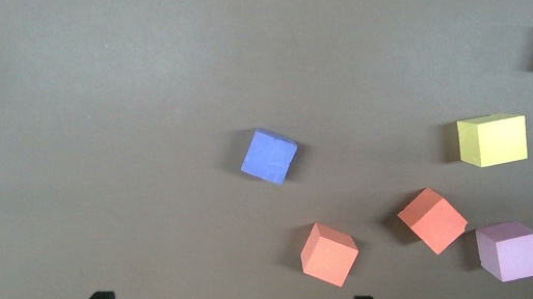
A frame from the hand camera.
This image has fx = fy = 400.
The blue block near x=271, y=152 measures 6 cm across.
